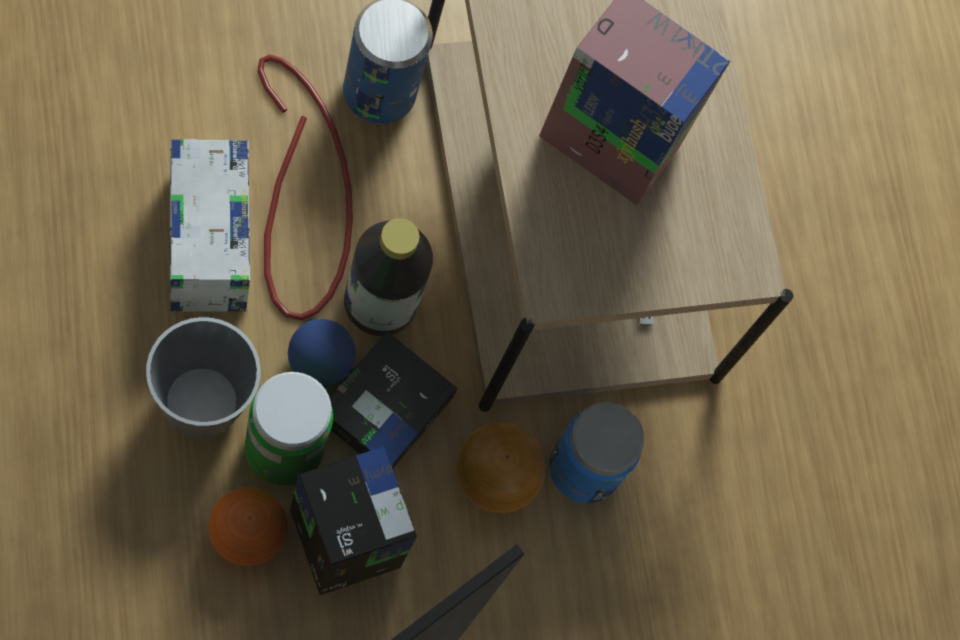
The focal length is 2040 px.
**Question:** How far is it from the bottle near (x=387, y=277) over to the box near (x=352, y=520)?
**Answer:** 0.20 meters.

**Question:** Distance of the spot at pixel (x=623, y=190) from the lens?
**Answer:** 1.58 meters.

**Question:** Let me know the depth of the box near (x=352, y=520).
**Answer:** 1.57 meters.

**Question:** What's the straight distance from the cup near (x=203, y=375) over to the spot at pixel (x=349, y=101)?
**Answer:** 0.28 meters.

